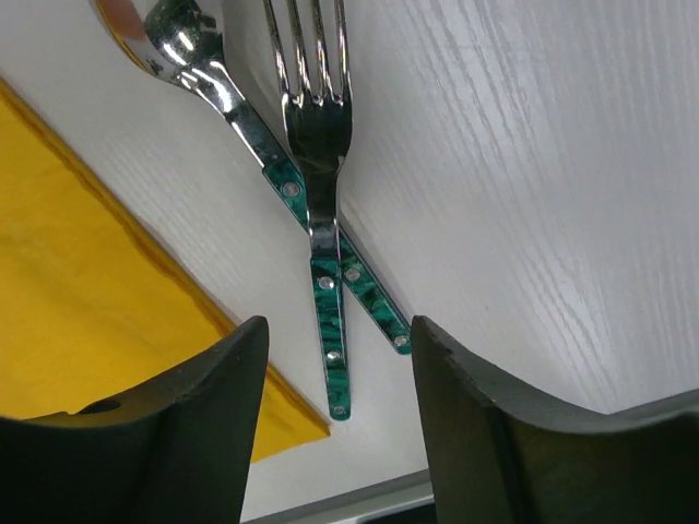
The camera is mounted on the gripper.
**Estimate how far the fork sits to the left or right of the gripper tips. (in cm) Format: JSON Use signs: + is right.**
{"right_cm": -0.7}

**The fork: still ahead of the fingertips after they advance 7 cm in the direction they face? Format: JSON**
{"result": false}

